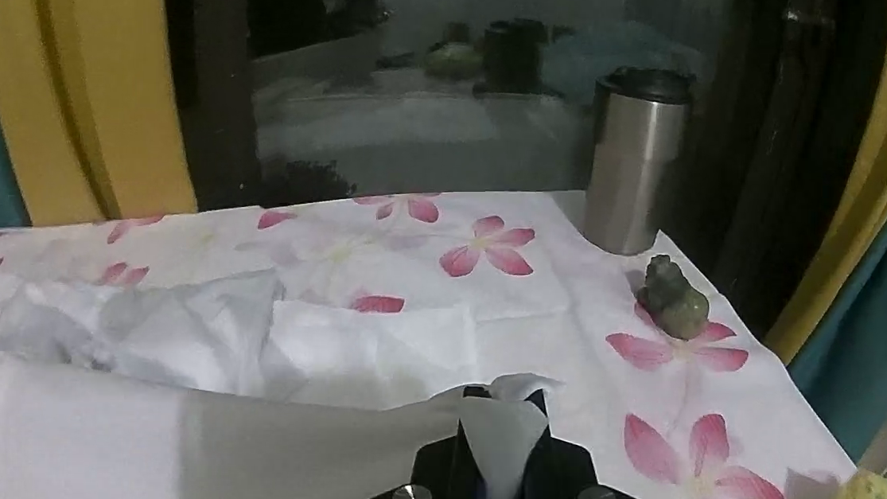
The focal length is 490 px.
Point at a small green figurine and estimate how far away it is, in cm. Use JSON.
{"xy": [672, 301], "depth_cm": 33.8}
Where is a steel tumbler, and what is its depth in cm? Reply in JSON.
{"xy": [636, 167], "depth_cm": 38.5}
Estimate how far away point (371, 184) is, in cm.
65.9
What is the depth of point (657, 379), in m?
0.303
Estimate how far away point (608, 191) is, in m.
0.409
